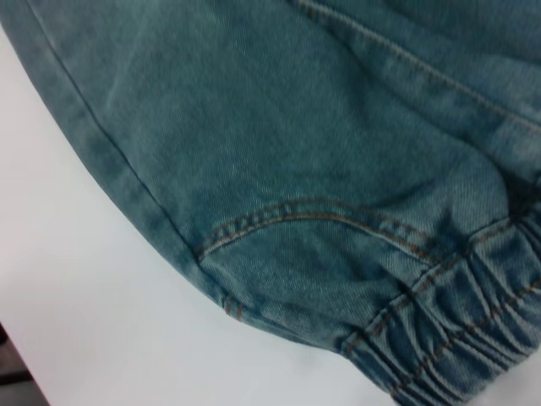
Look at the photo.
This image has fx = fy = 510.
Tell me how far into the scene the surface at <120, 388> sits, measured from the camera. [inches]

Approx. 10.6 inches

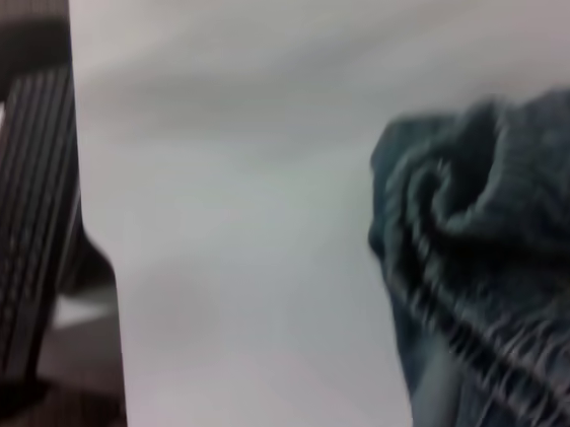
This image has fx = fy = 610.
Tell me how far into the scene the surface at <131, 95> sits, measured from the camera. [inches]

Approx. 20.3 inches

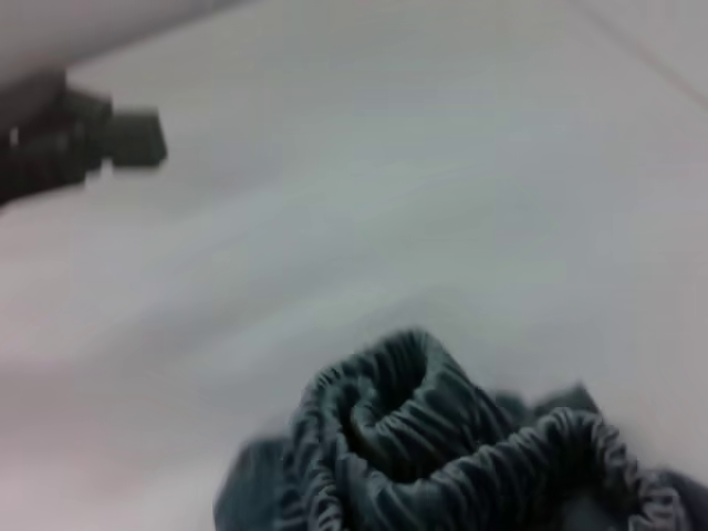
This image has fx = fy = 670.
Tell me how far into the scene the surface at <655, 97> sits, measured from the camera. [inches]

Approx. 17.5 inches

